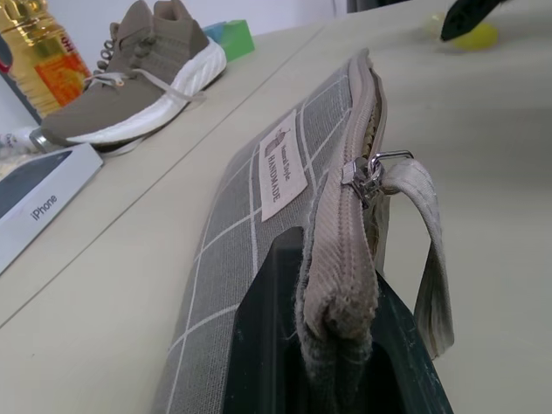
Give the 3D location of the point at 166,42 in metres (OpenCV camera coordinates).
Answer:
(-0.131, -0.198, 0.413)

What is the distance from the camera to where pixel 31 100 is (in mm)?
485

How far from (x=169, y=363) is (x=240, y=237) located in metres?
0.058

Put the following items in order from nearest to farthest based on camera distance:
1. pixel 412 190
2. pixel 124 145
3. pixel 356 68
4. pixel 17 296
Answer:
pixel 412 190
pixel 356 68
pixel 17 296
pixel 124 145

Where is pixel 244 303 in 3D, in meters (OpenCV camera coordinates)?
(-0.007, 0.020, 0.071)

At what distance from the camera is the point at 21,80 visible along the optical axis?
472 mm

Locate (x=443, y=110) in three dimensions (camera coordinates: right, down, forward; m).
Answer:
(0.114, -0.066, 0.235)

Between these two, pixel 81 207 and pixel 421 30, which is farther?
pixel 421 30

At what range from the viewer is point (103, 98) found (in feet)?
1.223

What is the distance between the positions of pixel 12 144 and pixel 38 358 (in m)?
0.381

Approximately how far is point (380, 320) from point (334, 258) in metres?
0.014

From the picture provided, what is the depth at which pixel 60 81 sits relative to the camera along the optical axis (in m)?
0.478

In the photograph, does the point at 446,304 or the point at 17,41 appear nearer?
the point at 446,304

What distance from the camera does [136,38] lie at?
0.390 meters

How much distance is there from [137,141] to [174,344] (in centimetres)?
29.0

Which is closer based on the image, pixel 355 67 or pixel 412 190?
pixel 412 190

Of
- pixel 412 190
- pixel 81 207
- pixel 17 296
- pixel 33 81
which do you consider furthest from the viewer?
pixel 33 81

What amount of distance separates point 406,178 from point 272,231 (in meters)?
0.061

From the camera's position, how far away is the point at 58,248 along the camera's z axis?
0.831ft

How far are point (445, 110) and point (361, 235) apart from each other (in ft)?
0.688

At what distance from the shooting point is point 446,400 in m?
0.055

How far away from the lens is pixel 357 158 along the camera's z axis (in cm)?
8.0

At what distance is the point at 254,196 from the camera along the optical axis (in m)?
0.148
